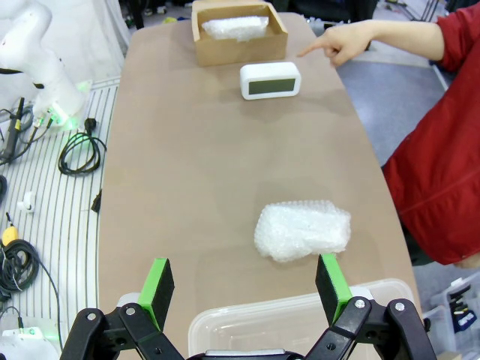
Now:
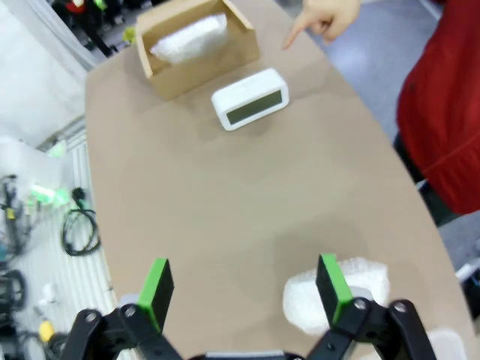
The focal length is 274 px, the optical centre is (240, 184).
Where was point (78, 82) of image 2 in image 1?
[109, 50]
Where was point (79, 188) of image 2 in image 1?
[93, 119]
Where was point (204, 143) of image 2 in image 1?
[222, 103]
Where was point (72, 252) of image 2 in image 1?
[65, 170]
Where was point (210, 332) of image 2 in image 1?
[180, 248]
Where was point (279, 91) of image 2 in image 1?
[294, 79]
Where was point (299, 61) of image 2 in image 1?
[314, 69]
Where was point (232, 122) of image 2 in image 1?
[250, 93]
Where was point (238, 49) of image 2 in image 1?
[270, 45]
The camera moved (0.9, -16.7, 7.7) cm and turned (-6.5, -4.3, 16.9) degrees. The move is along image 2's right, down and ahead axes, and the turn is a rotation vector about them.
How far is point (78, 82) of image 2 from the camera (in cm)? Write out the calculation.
In image 1: (109, 50)
Lens distortion: too large to triangulate
Depth ~ 155.9 cm
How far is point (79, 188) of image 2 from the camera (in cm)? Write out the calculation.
In image 1: (93, 119)
Lens distortion: too large to triangulate
Depth ~ 69.8 cm
